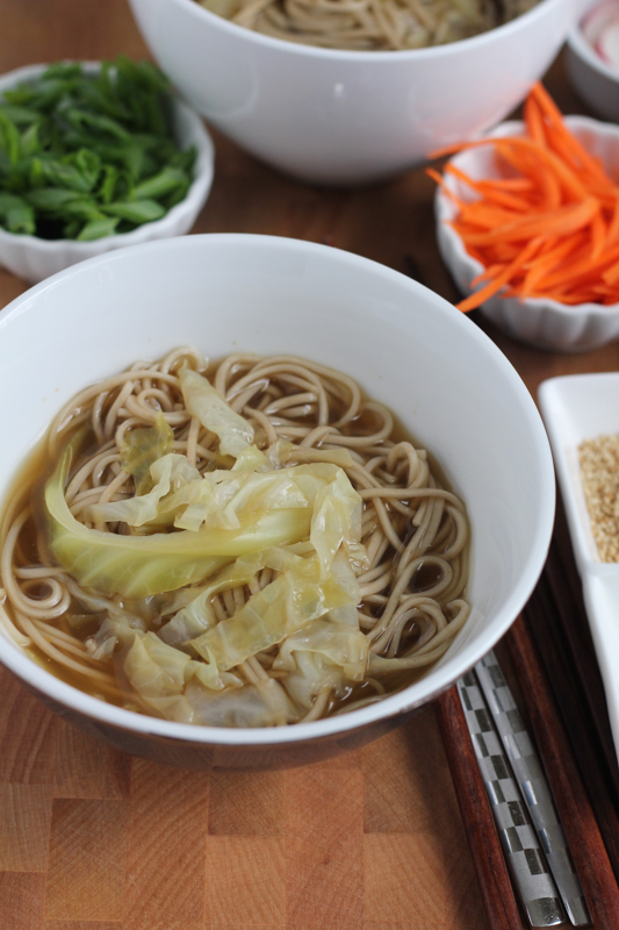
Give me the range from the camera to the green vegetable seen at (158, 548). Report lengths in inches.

13.8in

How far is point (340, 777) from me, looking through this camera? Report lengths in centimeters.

36.5cm

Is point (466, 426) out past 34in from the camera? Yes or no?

No

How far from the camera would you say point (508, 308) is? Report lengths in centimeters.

44.6cm

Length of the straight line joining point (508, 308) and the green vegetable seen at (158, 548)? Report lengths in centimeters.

16.6cm

